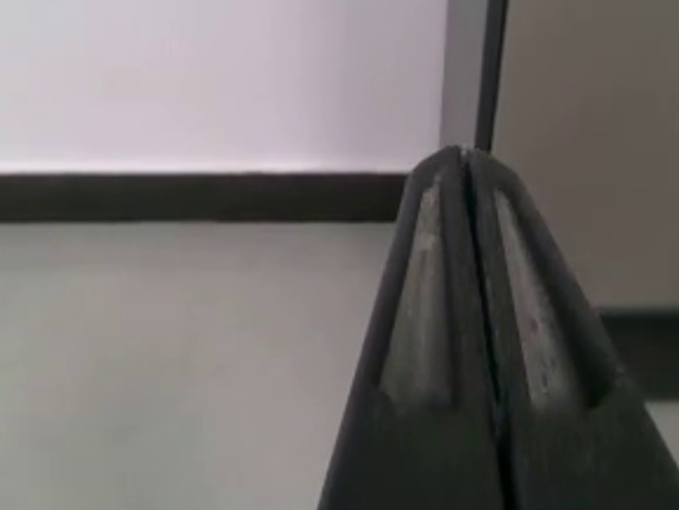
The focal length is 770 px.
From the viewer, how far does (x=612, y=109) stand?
1.188ft

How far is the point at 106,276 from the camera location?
2.093 ft

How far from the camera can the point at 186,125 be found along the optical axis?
0.633m

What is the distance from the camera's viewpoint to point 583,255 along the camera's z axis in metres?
0.437

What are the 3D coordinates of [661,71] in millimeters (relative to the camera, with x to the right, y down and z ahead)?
(151, -86, 345)

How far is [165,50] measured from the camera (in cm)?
58.6

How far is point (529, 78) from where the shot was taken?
35.4 centimetres

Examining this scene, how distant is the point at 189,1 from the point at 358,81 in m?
0.138

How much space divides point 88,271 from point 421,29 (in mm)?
329

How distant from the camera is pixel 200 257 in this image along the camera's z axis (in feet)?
2.122

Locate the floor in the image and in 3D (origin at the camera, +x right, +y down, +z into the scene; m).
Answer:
(5, 433), at (-0.225, 0.120, 0.550)

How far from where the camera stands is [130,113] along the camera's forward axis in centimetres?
62.8

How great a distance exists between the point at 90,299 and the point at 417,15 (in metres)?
0.335

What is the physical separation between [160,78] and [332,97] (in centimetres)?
13.3

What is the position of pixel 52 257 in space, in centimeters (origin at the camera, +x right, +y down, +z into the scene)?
(-23.3, 0.1, 65.3)
